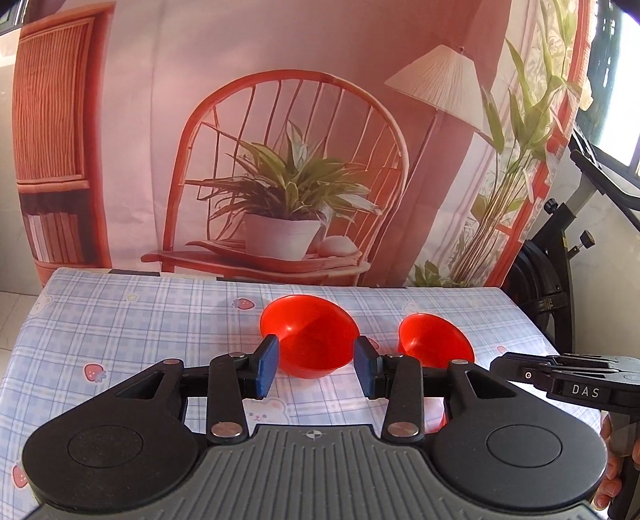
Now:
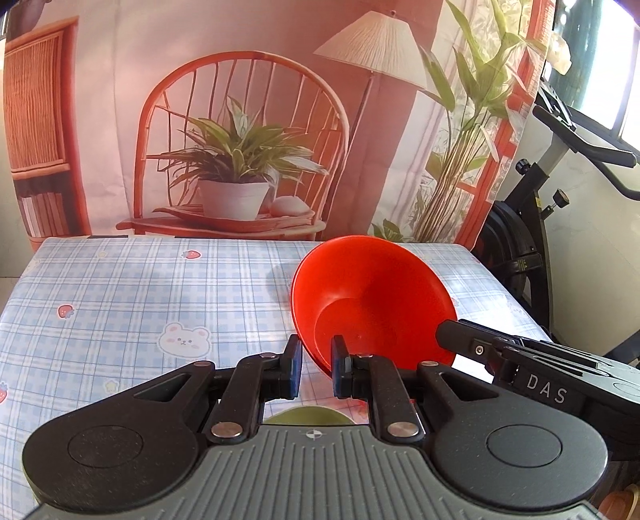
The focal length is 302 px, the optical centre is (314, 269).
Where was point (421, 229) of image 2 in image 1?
[458, 269]
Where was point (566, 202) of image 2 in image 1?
[592, 243]
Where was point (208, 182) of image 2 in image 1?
[255, 216]
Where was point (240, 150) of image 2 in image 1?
[295, 183]
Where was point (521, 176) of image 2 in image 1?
[549, 216]
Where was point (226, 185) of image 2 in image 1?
[275, 220]
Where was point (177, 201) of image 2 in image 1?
[216, 235]
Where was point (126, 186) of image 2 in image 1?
[156, 213]
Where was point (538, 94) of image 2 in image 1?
[572, 136]
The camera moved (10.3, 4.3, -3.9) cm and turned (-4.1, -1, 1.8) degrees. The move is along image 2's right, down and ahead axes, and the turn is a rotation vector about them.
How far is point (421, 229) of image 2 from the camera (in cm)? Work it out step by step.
In image 1: (458, 269)
Lens distortion: too large to triangulate
Estimated depth ≈ 73.3 cm
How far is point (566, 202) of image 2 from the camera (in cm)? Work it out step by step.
In image 1: (592, 243)
Lens distortion: too large to triangulate
Estimated depth ≈ 57.7 cm
